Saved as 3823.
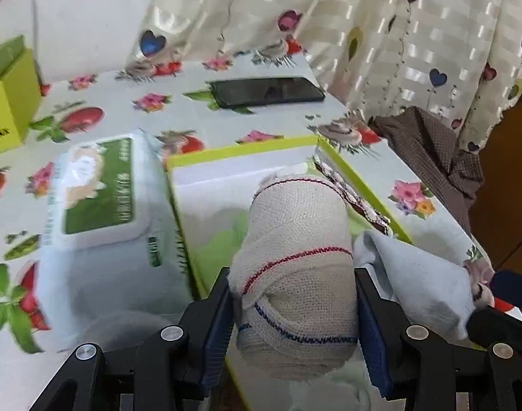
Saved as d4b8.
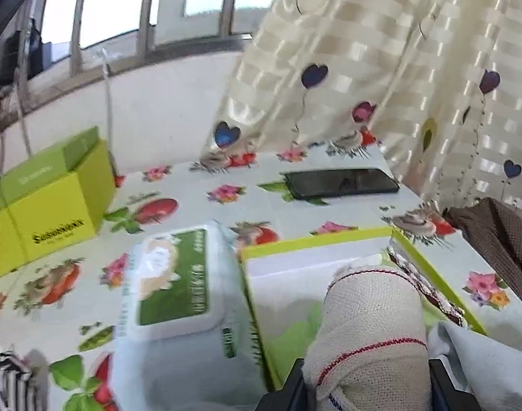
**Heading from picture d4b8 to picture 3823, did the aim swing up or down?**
Down

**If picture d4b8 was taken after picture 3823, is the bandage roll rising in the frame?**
No

